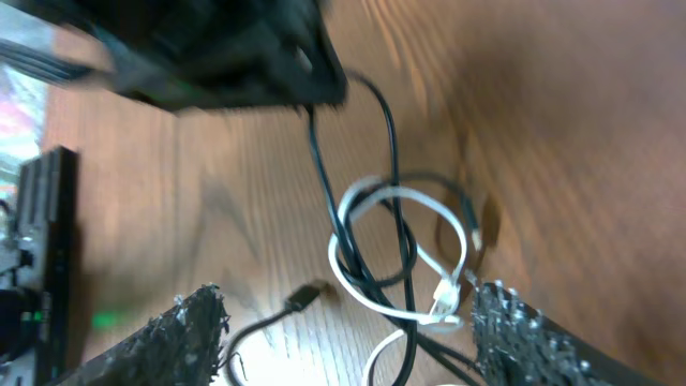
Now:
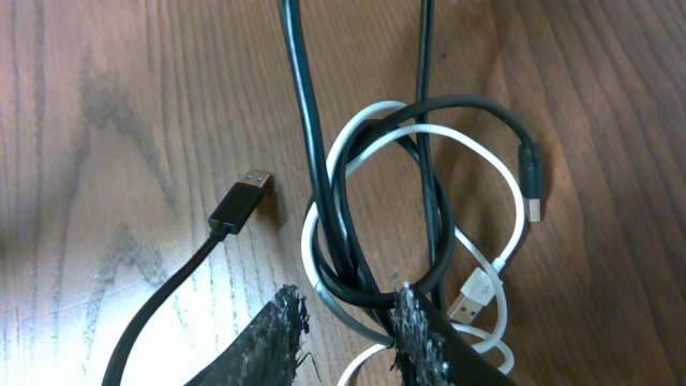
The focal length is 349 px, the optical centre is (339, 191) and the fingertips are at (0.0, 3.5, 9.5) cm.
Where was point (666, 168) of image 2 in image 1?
[572, 207]
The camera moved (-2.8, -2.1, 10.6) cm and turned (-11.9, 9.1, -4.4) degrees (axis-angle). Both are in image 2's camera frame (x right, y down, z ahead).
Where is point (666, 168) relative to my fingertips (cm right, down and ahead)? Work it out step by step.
In image 1: (572, 207)
Lens distortion: small
Corrected for the turn = (572, 207) rotated by (11.9, -9.1, 4.4) degrees = (501, 150)
Parallax in x = 501 - 666 = -165 px
Pixels from centre = 501 - 339 = 162 px
Depth = (focal length × move right - pixels from centre × move ahead) / parallax = (349 × (-2.8) - 162 × 10.6) / (-165) = (-977.2 - 1717.2) / (-165) = -2694.4 / (-165) = 16.3 cm
Right of the camera = (x - centre x) × depth / focal length = (666 - 339) × 16.3 / 349 = 15.3 cm
Down from the camera = (y - centre y) × depth / focal length = (168 - 191) × 16.3 / 349 = -1.1 cm
From the fingertips = (right, down, depth) - fingertips = (15.3, -1.1, 16.3) - (0.0, 3.5, 9.5) = (15.3, -4.6, 6.8) cm
Between the fingers? no
